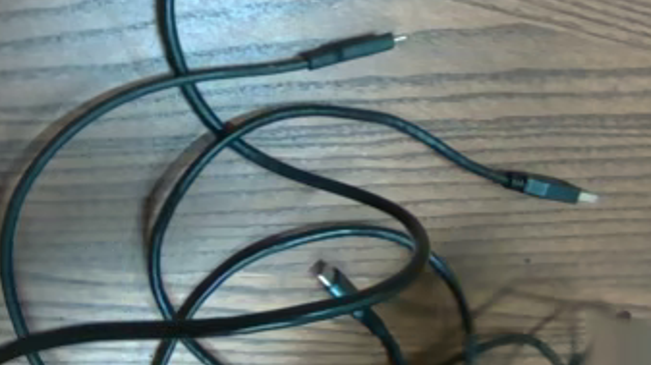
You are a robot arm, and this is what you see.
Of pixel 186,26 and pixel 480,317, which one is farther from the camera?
Pixel 480,317.
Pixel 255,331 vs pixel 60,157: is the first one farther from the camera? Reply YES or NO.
YES.
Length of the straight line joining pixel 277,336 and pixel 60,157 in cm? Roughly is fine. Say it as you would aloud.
Eleven centimetres.
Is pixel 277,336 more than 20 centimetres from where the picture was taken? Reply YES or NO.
YES.
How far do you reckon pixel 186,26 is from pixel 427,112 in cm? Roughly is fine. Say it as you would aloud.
Eleven centimetres.
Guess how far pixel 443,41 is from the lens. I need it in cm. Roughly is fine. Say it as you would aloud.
Twenty-six centimetres.
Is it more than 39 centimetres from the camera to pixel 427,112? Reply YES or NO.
NO.
